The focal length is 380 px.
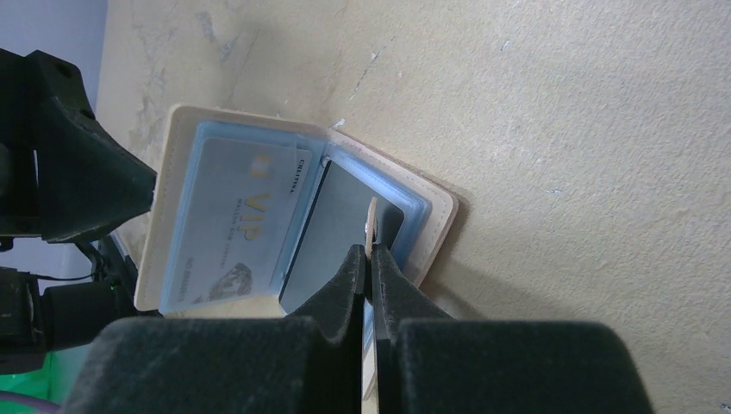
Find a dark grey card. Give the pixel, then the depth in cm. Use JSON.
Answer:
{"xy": [334, 226], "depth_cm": 18.3}

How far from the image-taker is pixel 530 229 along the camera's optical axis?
12.8 centimetres

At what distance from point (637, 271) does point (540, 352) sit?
9.9 centimetres

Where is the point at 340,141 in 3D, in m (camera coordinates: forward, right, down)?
(0.188, -0.016, -0.036)

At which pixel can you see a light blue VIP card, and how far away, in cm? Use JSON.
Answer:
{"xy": [232, 216], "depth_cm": 17.4}

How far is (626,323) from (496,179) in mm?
60

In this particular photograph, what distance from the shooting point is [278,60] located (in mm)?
223

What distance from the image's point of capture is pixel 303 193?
19.4 cm

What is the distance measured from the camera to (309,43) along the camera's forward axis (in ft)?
0.668

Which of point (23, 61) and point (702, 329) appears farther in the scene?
point (23, 61)

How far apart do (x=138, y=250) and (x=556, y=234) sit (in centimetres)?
41.3

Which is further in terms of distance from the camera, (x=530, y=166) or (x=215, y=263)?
(x=215, y=263)

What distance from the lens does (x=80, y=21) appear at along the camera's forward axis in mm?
476

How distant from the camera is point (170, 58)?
0.330m

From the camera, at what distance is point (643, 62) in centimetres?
10.6

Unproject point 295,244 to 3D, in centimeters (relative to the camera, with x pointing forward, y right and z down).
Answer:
(20.7, -4.3, 1.7)

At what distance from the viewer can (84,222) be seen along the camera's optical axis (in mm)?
171

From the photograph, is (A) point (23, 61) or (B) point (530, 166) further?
(A) point (23, 61)
